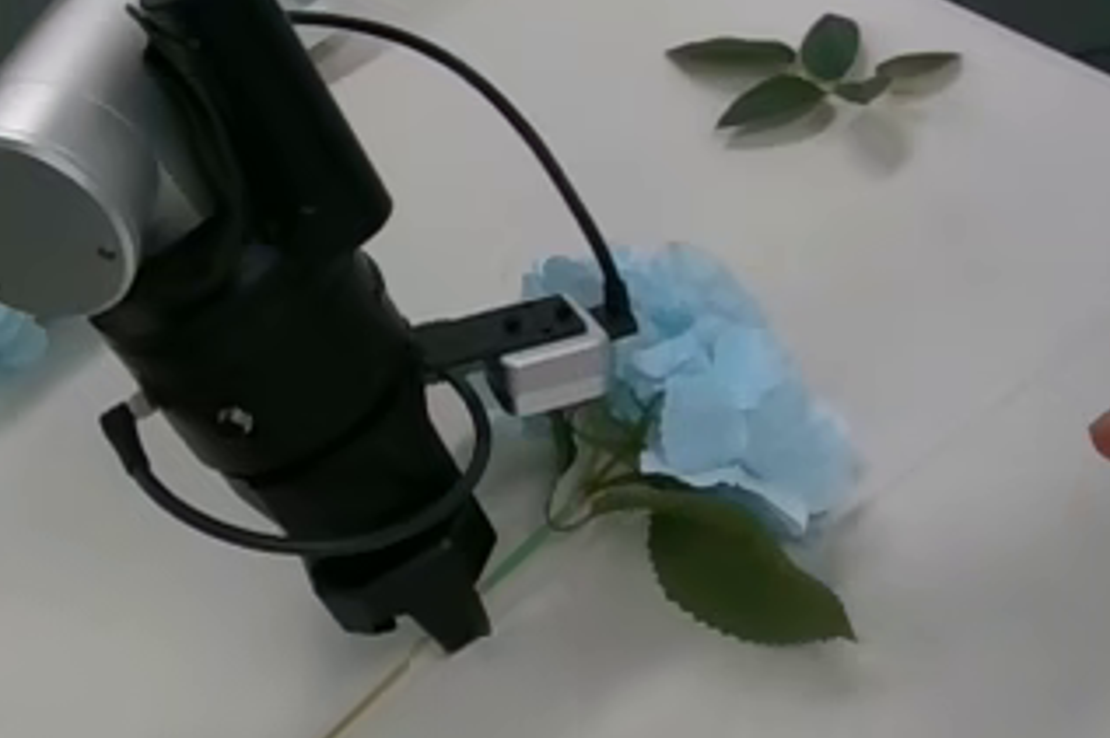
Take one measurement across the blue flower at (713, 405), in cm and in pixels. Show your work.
True size ≈ 12.3 cm
Edges: (620, 271), (802, 533)
Size in pixels = √((802 − 620)² + (533 − 271)²) = 319 px
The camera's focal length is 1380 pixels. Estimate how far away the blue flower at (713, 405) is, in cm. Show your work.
Depth = focal length × true size ÷ size in pixels = 1380 × 12.3 ÷ 319 = 53.2 cm
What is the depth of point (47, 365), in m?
0.74
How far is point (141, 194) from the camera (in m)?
0.39
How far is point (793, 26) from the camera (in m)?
0.75
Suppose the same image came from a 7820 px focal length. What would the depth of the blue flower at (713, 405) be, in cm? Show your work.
Depth = focal length × true size ÷ size in pixels = 7820 × 12.3 ÷ 319 = 301.5 cm
